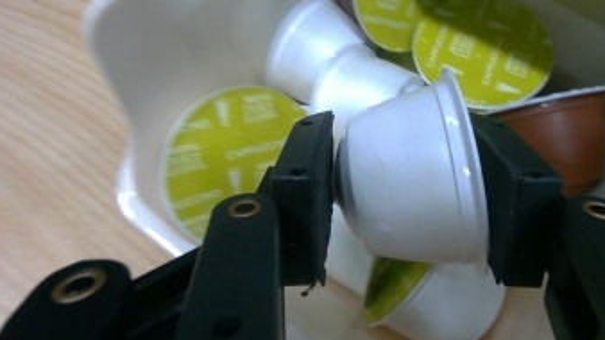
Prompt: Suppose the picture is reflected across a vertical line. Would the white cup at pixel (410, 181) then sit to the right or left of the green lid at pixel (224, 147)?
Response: Left.

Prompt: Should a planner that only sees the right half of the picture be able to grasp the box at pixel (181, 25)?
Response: No.

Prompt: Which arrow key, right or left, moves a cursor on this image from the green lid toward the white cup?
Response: Right.

